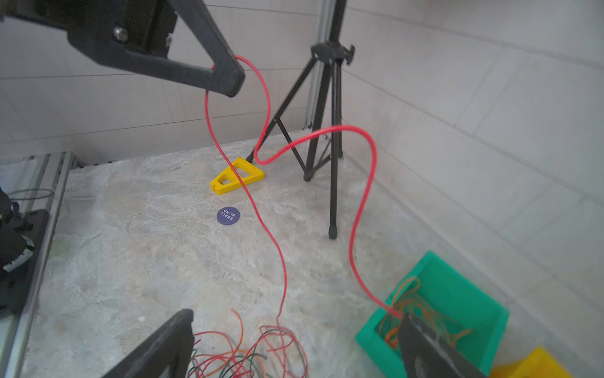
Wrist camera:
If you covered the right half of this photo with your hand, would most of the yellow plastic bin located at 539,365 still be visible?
No.
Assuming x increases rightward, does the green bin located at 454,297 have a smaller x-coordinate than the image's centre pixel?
No.
